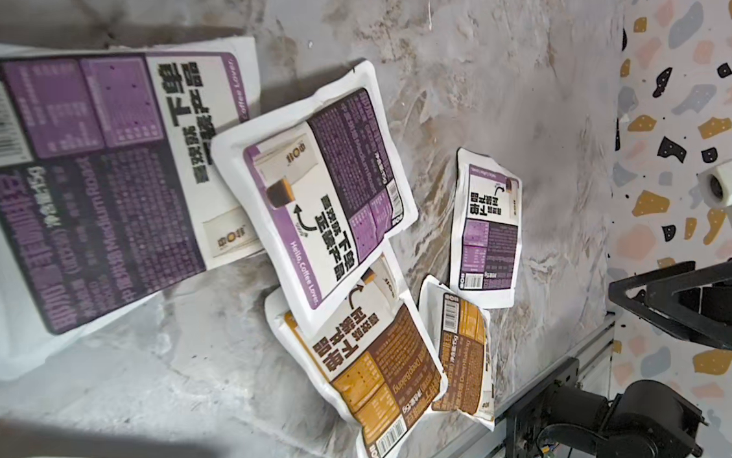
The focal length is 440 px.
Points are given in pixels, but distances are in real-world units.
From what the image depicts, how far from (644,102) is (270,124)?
692 millimetres

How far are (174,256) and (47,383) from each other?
0.06m

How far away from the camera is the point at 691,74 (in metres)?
0.62

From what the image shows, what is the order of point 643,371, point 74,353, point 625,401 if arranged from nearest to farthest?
point 74,353
point 625,401
point 643,371

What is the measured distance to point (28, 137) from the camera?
0.499ft

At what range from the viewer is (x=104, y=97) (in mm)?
165

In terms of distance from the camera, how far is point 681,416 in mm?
393

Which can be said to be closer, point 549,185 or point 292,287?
point 292,287

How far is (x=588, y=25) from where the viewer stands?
1.723 feet

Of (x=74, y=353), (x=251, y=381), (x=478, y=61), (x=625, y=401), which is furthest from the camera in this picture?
(x=625, y=401)

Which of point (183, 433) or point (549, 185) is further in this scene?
point (549, 185)

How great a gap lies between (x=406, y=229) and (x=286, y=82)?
12.1 centimetres

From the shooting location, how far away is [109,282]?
0.552ft

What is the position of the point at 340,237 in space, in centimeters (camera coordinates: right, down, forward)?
(-1.2, 0.5, 23.6)

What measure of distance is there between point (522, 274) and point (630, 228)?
0.38 meters

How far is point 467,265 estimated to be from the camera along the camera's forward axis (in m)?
0.35

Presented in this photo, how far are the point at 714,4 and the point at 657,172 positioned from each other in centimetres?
23.2

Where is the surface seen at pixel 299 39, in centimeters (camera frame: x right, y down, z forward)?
(-3.2, -8.9, 23.4)

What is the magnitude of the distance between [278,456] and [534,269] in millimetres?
328

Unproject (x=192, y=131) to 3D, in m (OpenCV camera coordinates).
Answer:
(-0.067, -0.035, 0.186)

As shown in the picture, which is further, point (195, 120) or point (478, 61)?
point (478, 61)

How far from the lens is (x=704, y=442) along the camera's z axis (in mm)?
377

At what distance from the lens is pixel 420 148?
306mm
